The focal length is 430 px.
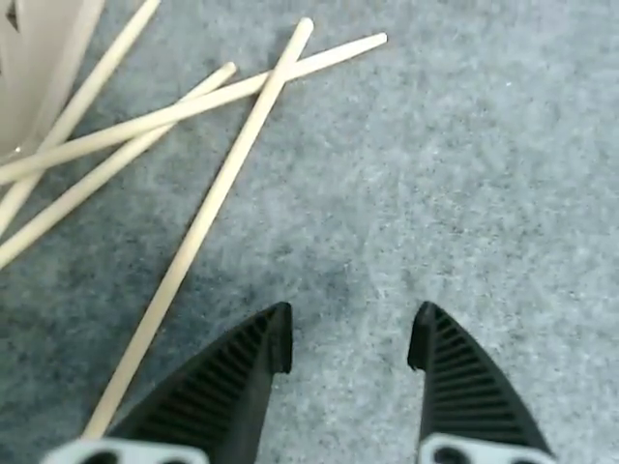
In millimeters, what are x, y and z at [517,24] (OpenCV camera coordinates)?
(88, -92, 193)

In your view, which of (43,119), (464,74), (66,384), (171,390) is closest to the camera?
(171,390)

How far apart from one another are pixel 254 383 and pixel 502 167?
12.9 cm

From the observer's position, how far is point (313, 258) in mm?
157

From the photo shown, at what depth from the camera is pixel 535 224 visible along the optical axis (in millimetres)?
167

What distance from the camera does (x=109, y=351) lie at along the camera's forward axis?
0.143m

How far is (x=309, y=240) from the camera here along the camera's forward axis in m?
0.158

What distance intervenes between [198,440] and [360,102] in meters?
0.137

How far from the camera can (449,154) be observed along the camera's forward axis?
0.172 metres

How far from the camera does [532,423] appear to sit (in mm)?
81

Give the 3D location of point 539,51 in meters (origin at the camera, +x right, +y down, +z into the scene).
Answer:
(0.095, -0.079, 0.190)

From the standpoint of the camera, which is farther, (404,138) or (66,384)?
(404,138)

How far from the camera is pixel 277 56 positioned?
0.177 metres

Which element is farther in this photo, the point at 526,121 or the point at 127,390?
the point at 526,121

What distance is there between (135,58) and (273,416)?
143 millimetres

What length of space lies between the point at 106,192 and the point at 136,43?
6.3 cm

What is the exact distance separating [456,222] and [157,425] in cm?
12.4

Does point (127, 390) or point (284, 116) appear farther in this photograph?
point (284, 116)

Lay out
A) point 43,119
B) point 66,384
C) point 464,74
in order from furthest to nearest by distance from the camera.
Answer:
point 464,74, point 43,119, point 66,384

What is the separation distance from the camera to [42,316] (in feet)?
0.473

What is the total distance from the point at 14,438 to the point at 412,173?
161 millimetres

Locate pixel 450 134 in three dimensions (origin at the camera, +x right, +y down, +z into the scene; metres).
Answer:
(0.052, -0.039, 0.175)

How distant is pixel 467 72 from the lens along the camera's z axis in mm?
184
